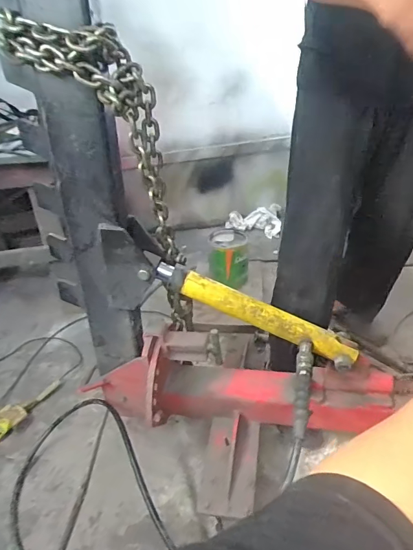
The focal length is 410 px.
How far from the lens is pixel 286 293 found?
1041mm

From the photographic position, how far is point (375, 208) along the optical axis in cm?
110.9

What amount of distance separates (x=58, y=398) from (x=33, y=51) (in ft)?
3.067

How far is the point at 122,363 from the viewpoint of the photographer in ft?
3.212

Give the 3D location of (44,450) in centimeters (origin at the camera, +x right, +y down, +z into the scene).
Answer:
(-41.1, 44.8, 103.6)

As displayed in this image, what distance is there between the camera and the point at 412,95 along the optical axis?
0.930m

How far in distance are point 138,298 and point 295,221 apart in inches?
16.58

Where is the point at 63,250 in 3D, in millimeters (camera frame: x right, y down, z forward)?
(-275, -47, 784)

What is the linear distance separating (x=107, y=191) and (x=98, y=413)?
64.0 cm

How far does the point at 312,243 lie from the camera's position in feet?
3.228

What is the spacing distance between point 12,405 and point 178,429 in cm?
47.1

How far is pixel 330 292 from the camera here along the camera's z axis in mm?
1010

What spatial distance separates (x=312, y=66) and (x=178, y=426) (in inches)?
36.52

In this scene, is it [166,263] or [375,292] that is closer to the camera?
[166,263]

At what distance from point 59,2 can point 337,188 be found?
25.19 inches

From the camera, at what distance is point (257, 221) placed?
2126 millimetres

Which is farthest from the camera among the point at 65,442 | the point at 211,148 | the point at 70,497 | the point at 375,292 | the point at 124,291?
the point at 211,148

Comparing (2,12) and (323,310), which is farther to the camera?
(323,310)

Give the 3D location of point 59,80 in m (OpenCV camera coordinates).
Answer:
(-0.246, -0.325, 0.679)

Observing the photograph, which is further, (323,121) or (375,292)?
(375,292)

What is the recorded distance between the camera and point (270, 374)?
1052 mm

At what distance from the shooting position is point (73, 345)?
4.630 feet

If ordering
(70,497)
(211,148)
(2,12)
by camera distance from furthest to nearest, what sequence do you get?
(211,148) > (70,497) > (2,12)
